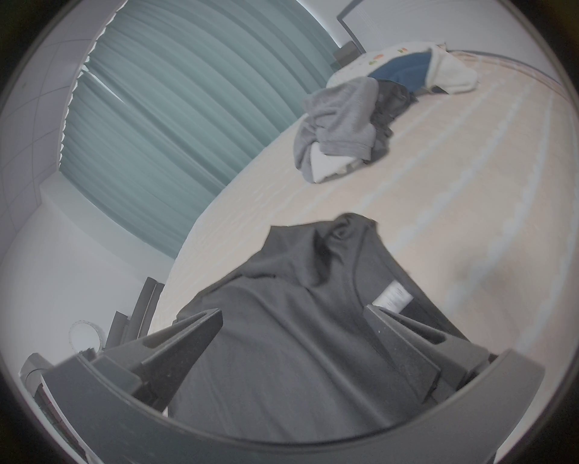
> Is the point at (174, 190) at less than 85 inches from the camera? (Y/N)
Y.
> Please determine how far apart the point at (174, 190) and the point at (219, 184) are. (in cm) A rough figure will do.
About 56 centimetres.
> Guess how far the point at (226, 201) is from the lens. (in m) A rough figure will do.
About 0.82 metres.
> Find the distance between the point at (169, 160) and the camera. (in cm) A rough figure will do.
About 126 centimetres.
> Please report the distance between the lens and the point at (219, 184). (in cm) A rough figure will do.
About 153 centimetres.
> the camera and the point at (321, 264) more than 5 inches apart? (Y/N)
Y.
